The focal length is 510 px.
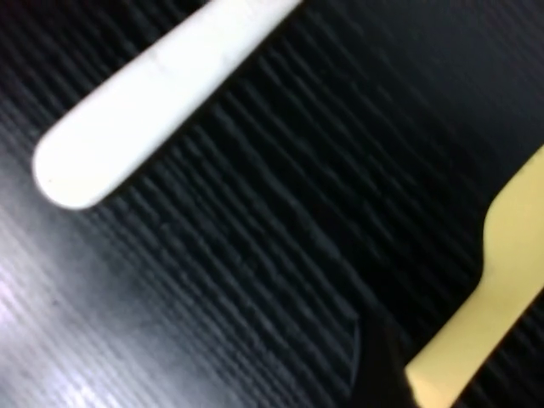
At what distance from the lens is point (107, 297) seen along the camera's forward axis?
0.506 ft

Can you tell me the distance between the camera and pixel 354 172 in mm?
143

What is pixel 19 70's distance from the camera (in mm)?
148

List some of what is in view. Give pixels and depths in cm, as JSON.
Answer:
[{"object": "knife", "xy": [501, 263], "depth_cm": 14.2}, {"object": "fork handle", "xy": [144, 102], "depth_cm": 14.3}]

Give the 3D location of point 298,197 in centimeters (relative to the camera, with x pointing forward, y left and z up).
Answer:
(14.5, -0.8, 0.5)

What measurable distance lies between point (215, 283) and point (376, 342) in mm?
62

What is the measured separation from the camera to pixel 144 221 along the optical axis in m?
0.150

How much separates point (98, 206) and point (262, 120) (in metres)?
0.054

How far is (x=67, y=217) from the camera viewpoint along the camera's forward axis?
0.499 ft

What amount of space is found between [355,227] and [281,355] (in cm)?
4.4

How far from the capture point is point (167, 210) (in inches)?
5.87

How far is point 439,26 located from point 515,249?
6.3 cm

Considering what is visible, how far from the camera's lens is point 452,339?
0.479ft

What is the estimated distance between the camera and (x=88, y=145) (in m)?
0.147

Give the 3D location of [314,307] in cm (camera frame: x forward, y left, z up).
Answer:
(14.9, -1.3, -2.7)
